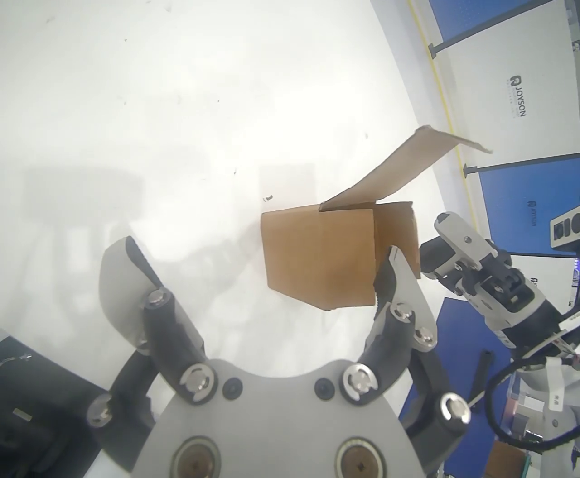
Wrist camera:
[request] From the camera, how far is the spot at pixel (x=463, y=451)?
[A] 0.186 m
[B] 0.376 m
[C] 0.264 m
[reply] B
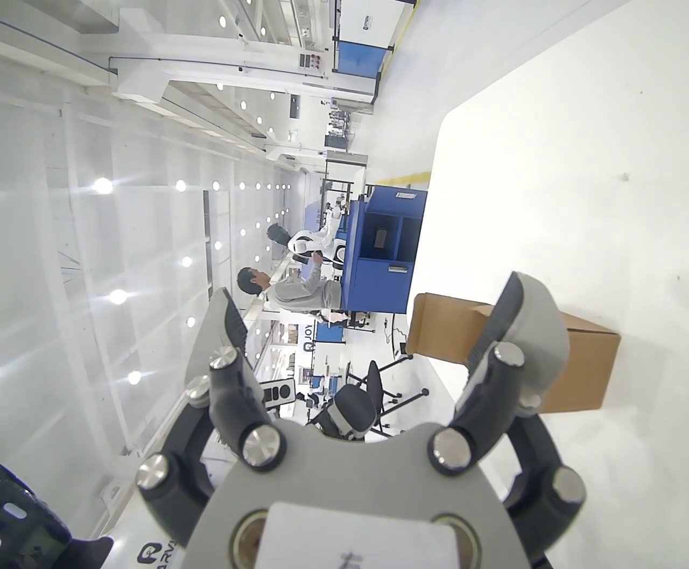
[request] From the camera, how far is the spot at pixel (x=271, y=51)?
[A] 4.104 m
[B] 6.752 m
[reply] A
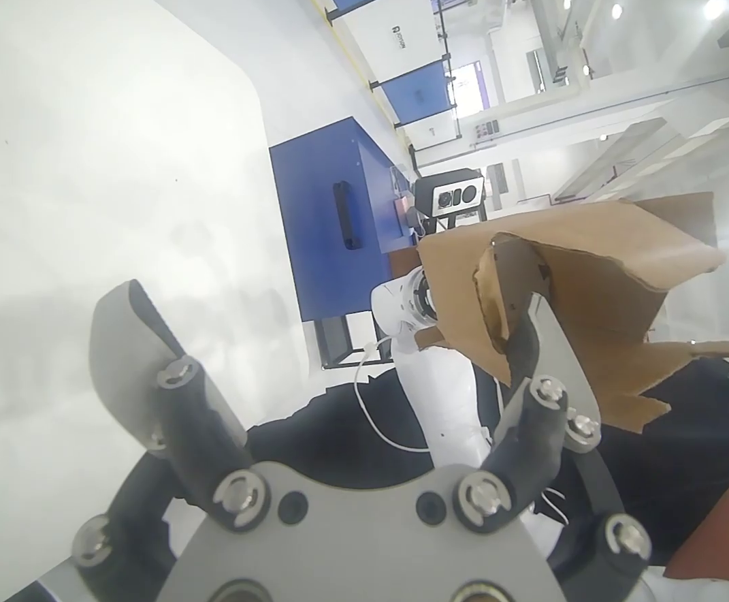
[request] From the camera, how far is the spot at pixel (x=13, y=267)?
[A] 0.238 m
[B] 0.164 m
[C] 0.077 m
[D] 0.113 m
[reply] A
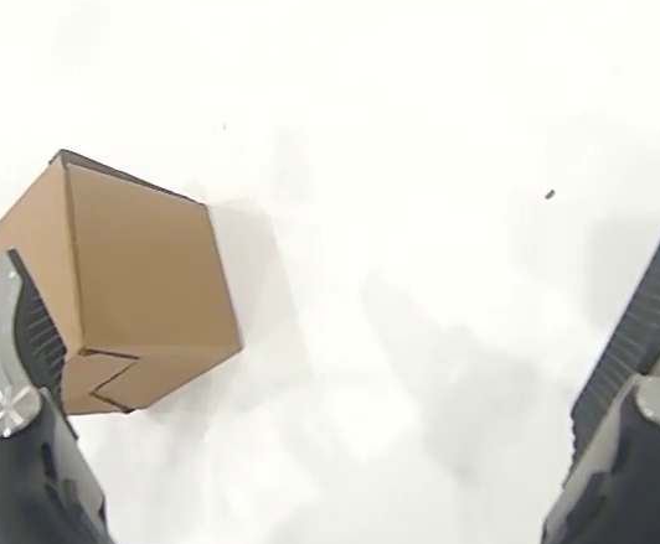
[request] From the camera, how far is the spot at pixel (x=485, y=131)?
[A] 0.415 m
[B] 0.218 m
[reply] B
